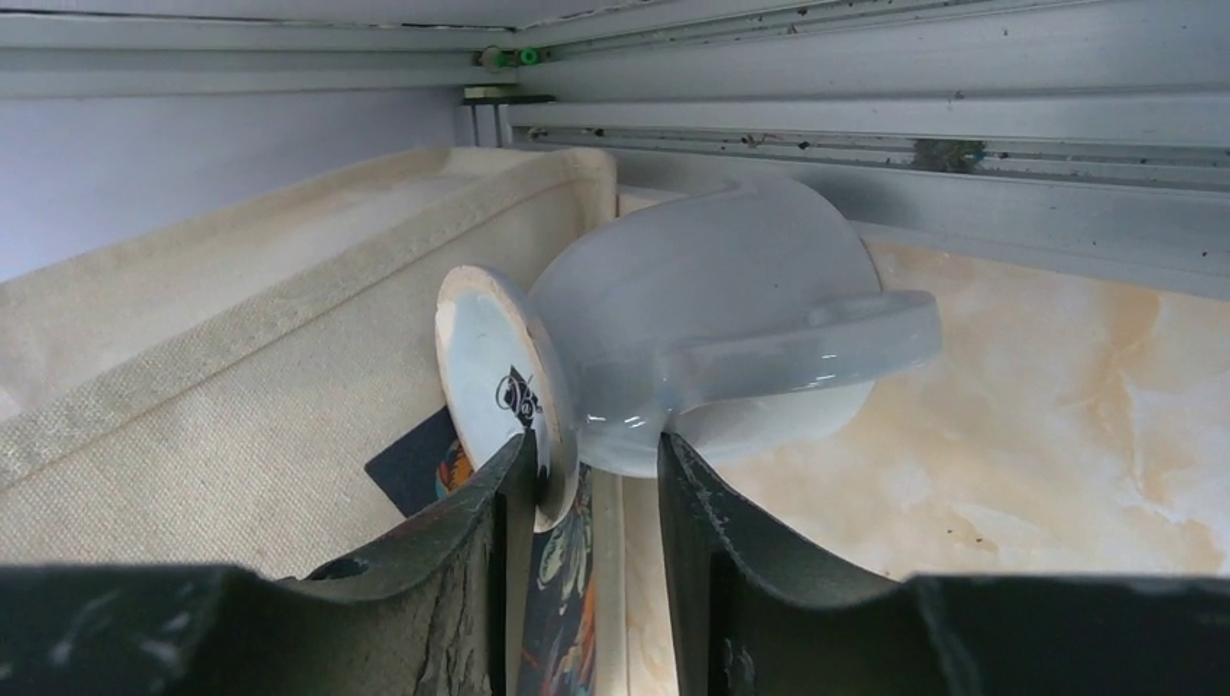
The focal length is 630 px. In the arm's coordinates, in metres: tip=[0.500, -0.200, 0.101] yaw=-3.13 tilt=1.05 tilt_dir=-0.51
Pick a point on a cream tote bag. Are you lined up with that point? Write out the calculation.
Cream tote bag: pixel (219, 347)
Spot straight below the gripper: (598, 438)
Error right in the picture ≈ -0.070 m
Error up in the picture ≈ 0.015 m
Picture right, in the arm's axes = (cos(yaw), sin(yaw)) = (cos(-3.13), sin(-3.13)) = (-1.000, -0.012)
Picture up, in the arm's axes = (-sin(yaw), cos(yaw)) = (0.012, -1.000)
Move = error right × picture right + error up × picture up = -0.070 × (-1.000, -0.012) + 0.015 × (0.012, -1.000) = (0.070, -0.014) m
Target = tip + move = (0.500, -0.200) + (0.070, -0.014) = (0.570, -0.214) m
Length of the move = √(0.070² + (-0.014)²) = 0.071 m
Lined up (within 0.02 m)? 0.071 ≥ 0.02, so no
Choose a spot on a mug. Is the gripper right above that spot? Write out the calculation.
Mug: pixel (707, 326)
Spot straight below the gripper: (598, 438)
Error right in the picture ≈ 0.009 m
Error up in the picture ≈ 0.027 m
Picture right, in the arm's axes = (cos(yaw), sin(yaw)) = (cos(-3.13), sin(-3.13)) = (-1.000, -0.012)
Picture up, in the arm's axes = (-sin(yaw), cos(yaw)) = (0.012, -1.000)
Move = error right × picture right + error up × picture up = 0.009 × (-1.000, -0.012) + 0.027 × (0.012, -1.000) = (-0.009, -0.027) m
Target = tip + move = (0.500, -0.200) + (-0.009, -0.027) = (0.491, -0.227) m
Length of the move = √((-0.009)² + (-0.027)²) = 0.028 m
Lined up (within 0.02 m)? 0.028 ≥ 0.02, so no
